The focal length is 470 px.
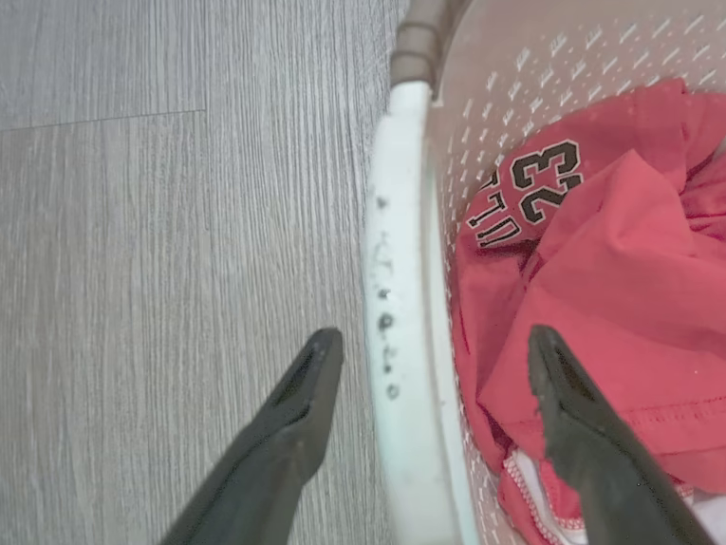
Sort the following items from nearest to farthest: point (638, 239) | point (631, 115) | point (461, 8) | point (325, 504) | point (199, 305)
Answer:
point (461, 8) → point (638, 239) → point (631, 115) → point (325, 504) → point (199, 305)

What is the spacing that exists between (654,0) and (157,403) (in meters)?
0.28

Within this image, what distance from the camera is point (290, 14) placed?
27.6 cm

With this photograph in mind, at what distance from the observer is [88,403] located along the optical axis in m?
0.26

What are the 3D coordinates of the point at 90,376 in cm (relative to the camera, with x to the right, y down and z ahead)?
(-13.6, 5.3, 25.7)

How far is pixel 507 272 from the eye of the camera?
0.20 metres

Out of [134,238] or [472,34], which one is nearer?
[472,34]

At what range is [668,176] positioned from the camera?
17.0cm

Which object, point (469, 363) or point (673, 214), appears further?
point (469, 363)

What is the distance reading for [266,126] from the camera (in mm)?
267

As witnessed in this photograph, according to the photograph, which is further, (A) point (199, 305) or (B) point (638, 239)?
(A) point (199, 305)

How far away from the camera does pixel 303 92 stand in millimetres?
268

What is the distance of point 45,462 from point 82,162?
0.16 metres

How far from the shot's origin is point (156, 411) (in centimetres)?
24.9

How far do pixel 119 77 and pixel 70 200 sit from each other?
0.241ft

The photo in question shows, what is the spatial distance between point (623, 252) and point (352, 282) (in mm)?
137

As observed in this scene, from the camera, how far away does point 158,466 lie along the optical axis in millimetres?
245

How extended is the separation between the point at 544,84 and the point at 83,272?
24.4 cm

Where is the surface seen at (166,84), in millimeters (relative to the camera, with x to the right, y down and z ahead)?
(-107, -104, 278)

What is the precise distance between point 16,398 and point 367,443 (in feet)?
0.59

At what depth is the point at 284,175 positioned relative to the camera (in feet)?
0.86

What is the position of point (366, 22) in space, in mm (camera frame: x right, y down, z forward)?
(2, -145, 271)

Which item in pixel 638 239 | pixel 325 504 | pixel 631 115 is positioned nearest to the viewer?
pixel 638 239
